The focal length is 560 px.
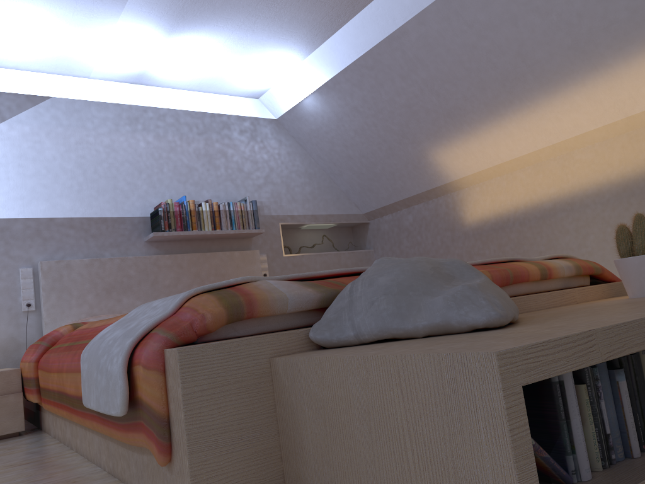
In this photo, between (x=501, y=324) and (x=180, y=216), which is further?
(x=180, y=216)

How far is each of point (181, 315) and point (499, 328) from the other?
724 millimetres

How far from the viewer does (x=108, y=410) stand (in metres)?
1.36

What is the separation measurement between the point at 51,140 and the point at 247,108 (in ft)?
5.43

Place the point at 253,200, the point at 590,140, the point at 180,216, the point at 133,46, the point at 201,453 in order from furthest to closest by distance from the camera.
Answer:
the point at 253,200
the point at 180,216
the point at 133,46
the point at 590,140
the point at 201,453

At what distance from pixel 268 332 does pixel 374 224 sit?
4.07m

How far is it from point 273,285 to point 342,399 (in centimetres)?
49

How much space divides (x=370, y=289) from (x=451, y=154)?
315 cm

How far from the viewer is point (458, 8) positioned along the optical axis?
341 cm

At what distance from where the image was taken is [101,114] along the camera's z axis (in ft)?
13.9

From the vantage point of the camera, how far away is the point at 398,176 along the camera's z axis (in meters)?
4.81

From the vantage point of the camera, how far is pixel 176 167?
448cm

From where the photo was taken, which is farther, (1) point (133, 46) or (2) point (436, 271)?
(1) point (133, 46)

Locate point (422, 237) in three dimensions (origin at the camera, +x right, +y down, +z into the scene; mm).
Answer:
(882, -41, 4901)

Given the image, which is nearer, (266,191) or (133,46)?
(133,46)

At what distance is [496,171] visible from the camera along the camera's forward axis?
4.19 m

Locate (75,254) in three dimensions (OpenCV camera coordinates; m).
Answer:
(-1.74, 0.09, 3.94)

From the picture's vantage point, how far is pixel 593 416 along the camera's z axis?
99 cm

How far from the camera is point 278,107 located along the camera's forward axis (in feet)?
16.3

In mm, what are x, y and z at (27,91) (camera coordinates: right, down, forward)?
(-2093, -1065, 3961)

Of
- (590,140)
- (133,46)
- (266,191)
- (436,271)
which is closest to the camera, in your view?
(436,271)

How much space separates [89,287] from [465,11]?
3051mm

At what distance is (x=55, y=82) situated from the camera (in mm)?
4083
